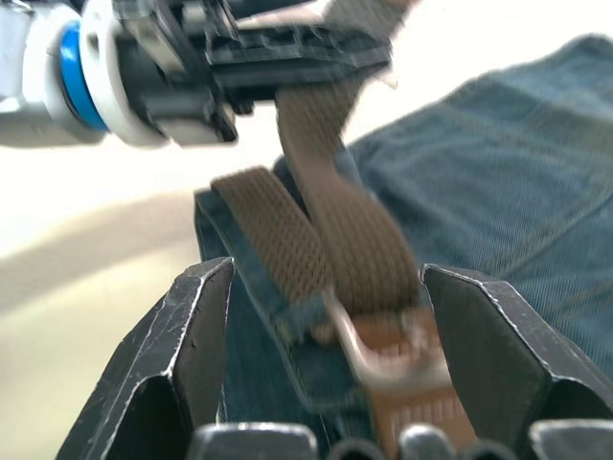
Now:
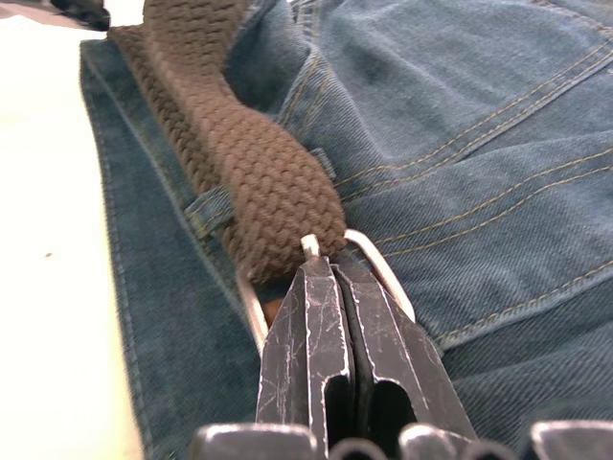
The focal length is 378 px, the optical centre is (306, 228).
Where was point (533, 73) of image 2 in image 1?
[537, 214]
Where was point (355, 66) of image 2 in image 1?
[391, 209]
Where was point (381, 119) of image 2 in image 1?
[415, 255]
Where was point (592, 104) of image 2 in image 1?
[590, 241]
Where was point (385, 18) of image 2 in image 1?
[411, 168]
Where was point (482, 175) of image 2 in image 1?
hidden
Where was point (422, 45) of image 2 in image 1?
[444, 190]
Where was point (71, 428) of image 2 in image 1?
out of view
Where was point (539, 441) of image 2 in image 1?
on the gripper
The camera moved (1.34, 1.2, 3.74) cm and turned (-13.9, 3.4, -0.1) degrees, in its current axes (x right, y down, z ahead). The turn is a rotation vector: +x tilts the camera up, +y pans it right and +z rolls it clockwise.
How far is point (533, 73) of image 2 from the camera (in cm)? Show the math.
In image 1: (537, 214)
Lens distortion: small
Without the rotation = (537, 214) rotated by (13.9, -3.4, 0.1) degrees = (515, 122)
Disparity in y = 122 - 73 = 49 px
Pixels from centre = 122 - 228 = -106 px
Depth = (focal length * move down - pixels from centre * move ahead) / disparity = (378 * 1.2 - (-106) * 3.74) / 49 = (453.6 - (-396.44)) / 49 = 850.04 / 49 = 17.3 cm
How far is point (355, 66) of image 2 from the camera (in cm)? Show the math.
In image 1: (391, 209)
Lens distortion: small
Without the rotation = (391, 209) rotated by (13.9, -3.4, 0.1) degrees = (371, 115)
Disparity in y = 115 - 66 = 49 px
Pixels from centre = 115 - 228 = -113 px
Depth = (focal length * move down - pixels from centre * move ahead) / disparity = (378 * 1.2 - (-113) * 3.74) / 49 = (453.6 - (-422.62)) / 49 = 876.22 / 49 = 17.9 cm
